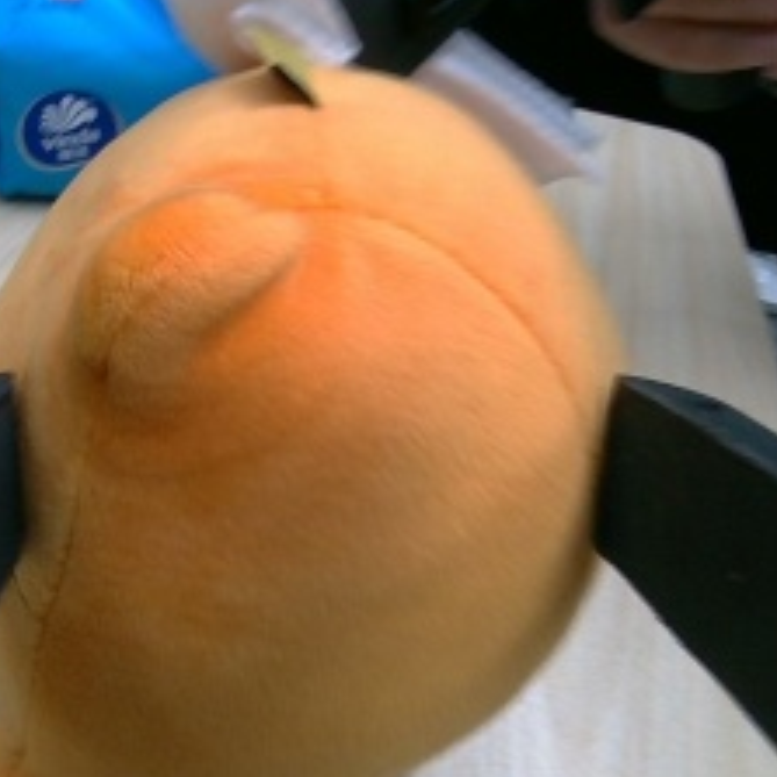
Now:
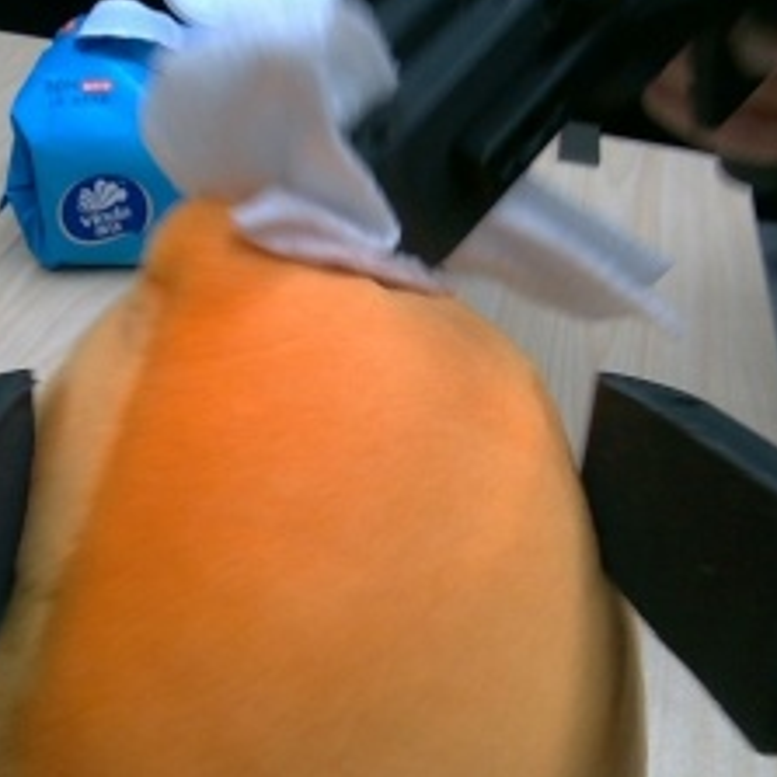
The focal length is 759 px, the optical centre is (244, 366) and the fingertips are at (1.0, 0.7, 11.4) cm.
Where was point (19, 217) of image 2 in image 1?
out of view
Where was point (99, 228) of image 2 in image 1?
[62, 152]
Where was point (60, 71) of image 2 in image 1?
out of view
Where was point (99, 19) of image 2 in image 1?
out of view
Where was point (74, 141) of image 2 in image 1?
[40, 50]
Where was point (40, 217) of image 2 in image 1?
out of view
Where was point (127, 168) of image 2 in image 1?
[97, 84]
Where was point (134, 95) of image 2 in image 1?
[107, 4]
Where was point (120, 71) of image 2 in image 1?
out of view
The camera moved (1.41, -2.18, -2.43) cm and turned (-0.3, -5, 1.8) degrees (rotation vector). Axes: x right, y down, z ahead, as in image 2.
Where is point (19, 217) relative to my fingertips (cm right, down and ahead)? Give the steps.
Same point in image 1: out of view, so can't triangulate
Depth by eye ≈ 30.3 cm
Right of the camera = (x - centre x) * depth / focal length = (19 - 244) * 30.3 / 759 = -9.0 cm
Down from the camera = (y - centre y) * depth / focal length = (217 - 366) * 30.3 / 759 = -5.9 cm
From the fingertips = (right, down, depth) - fingertips = (-9.0, -5.9, 30.3) - (1.0, 0.7, 11.4) = (-10.0, -6.6, 18.9) cm
Between the fingers? no
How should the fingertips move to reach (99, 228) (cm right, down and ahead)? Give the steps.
Same point in image 1: (62, 152)
Lens distortion: small
With the camera's turn undone = (62, 152) rotated by (0.3, 5, -1.8) degrees = (124, 156)
Shift in y = 156 - 228 = -72 px
Pixels from centre = 156 - 366 = -210 px
Depth = (focal length * move down - pixels from centre * move ahead) / shift = (759 * (-2.18) - (-210) * (-2.43)) / (-72) = (-1654.62 - 510.3) / (-72) = -2164.92 / (-72) = 30.1 cm
Right of the camera = (x - centre x) * depth / focal length = (99 - 244) * 30.1 / 759 = -5.8 cm
Down from the camera = (y - centre y) * depth / focal length = (228 - 366) * 30.1 / 759 = -5.5 cm
From the fingertips = (right, down, depth) - fingertips = (-5.8, -5.5, 30.1) - (1.0, 0.7, 11.4) = (-6.8, -6.2, 18.7) cm
Between the fingers? no
